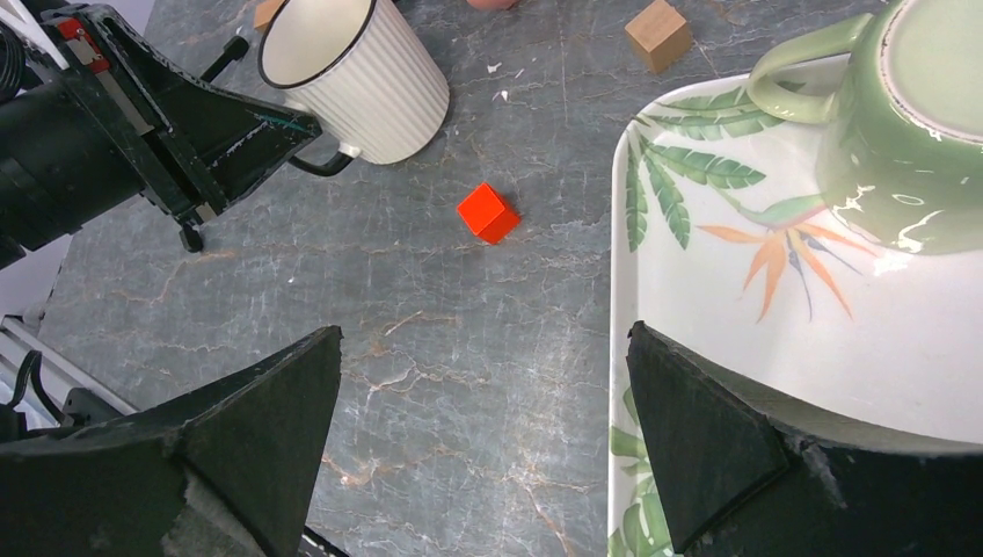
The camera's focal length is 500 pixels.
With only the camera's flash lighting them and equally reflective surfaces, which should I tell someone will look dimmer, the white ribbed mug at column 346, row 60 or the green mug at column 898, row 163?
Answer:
the white ribbed mug
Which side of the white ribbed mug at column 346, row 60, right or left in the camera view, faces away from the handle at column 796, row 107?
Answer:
left
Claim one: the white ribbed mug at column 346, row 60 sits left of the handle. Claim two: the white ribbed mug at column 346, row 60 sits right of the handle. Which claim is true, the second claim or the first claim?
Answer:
the first claim
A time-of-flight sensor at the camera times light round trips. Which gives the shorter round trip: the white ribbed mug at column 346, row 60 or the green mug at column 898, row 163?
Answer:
the green mug
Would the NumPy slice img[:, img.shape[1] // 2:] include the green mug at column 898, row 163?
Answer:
yes
